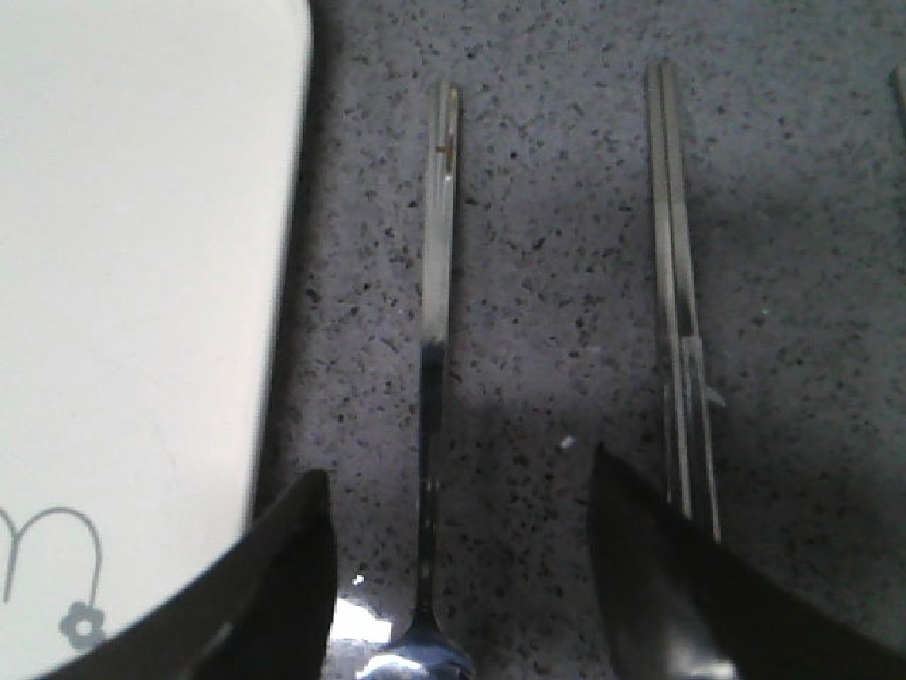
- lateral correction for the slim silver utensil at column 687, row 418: right
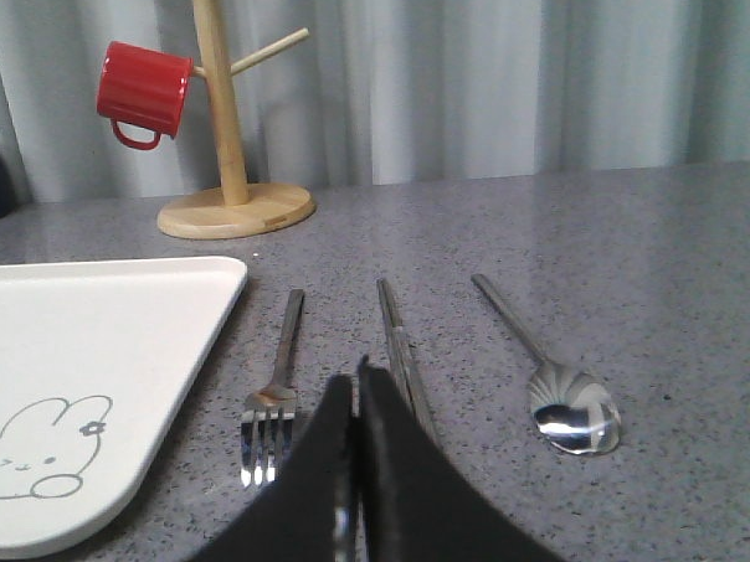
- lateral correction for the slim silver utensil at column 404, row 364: right
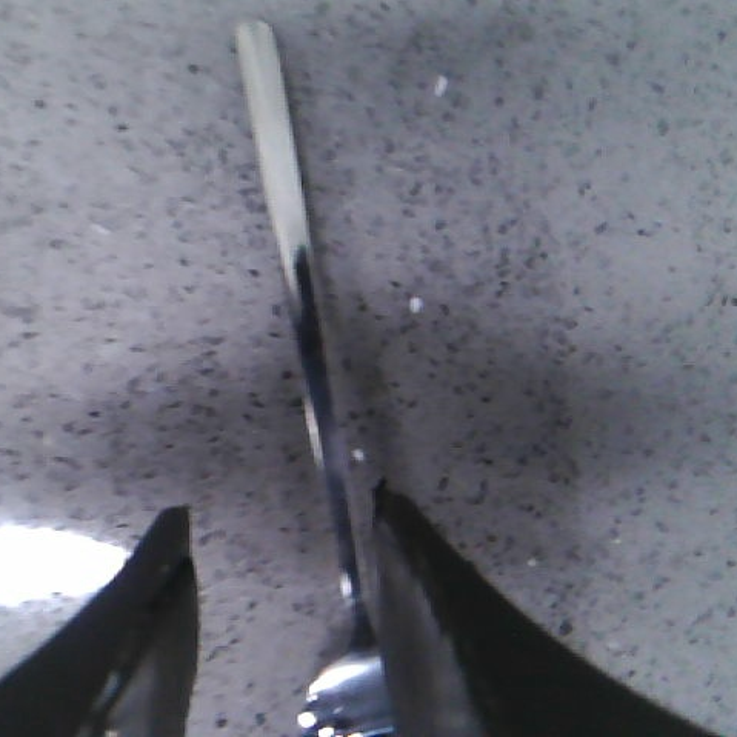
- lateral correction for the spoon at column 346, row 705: right
